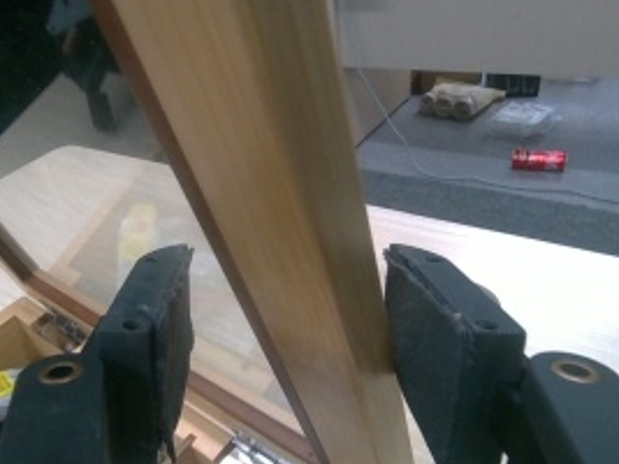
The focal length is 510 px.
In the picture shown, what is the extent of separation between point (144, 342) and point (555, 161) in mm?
1653

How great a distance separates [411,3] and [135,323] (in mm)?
1503

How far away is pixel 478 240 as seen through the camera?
38.0 centimetres

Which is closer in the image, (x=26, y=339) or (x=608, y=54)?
(x=26, y=339)

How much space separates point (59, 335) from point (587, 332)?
28.8 cm

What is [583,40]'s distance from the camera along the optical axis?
129.5cm

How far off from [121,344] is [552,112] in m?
1.999

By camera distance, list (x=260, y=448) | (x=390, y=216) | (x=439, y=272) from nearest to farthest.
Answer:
(x=439, y=272), (x=260, y=448), (x=390, y=216)

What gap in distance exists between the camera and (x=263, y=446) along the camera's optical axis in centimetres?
17.8

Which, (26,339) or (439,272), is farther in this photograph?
(26,339)

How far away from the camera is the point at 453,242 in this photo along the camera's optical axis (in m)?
0.382

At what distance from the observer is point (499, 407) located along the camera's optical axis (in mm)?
76

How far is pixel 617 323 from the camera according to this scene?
306 mm

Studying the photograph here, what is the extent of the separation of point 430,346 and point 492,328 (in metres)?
0.012

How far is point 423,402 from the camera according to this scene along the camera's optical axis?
87mm

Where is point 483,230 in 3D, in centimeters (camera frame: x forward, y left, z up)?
(38.7, -12.5, 0.0)

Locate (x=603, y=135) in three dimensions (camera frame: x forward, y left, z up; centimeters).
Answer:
(168.3, -89.4, 29.4)

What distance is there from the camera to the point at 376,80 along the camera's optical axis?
177.2 centimetres

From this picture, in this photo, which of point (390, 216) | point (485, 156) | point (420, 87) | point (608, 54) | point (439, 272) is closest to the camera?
point (439, 272)

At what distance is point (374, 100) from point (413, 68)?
273 mm

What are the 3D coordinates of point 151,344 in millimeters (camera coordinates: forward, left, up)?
(71, 23, -17)

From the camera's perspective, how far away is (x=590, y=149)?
1.628m

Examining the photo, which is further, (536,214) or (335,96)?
(536,214)
